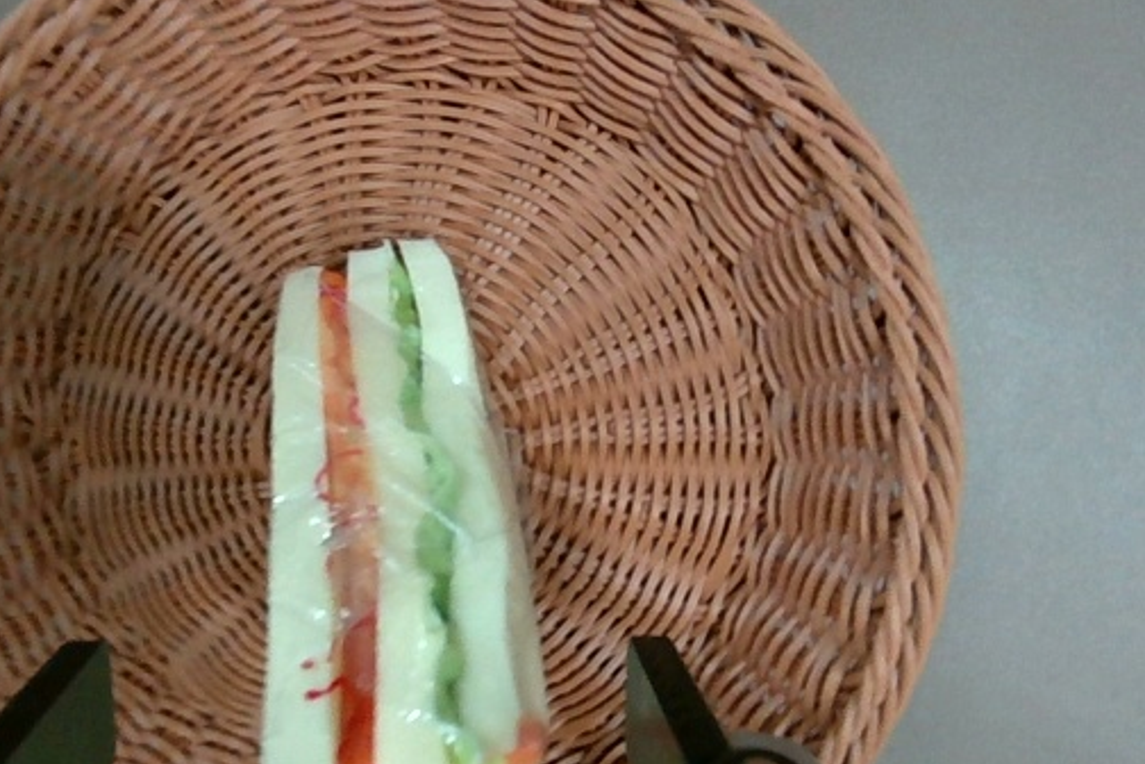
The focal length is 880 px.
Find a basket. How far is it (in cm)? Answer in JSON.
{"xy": [728, 303], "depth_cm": 25.3}
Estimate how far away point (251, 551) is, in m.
0.270
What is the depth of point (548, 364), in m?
0.258
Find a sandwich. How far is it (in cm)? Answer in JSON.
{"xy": [396, 551], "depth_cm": 17.2}
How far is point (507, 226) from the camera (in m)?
0.255
